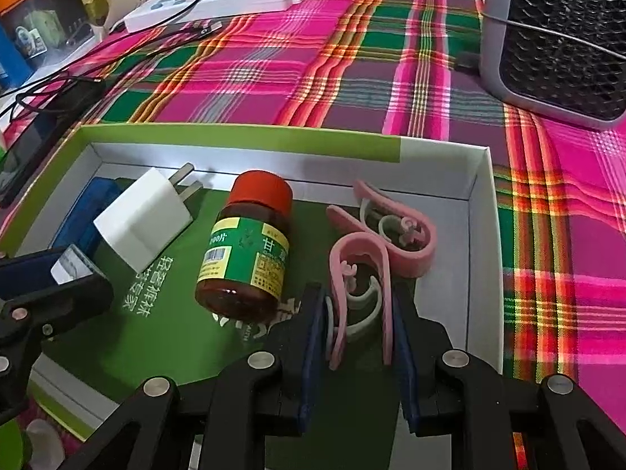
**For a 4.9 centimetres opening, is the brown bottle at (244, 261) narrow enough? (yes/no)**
Yes.

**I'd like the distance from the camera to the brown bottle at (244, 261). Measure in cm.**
11.1 centimetres.

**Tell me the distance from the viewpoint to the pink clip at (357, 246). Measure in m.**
0.128 metres.

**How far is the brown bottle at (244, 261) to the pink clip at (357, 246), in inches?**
1.6 inches.

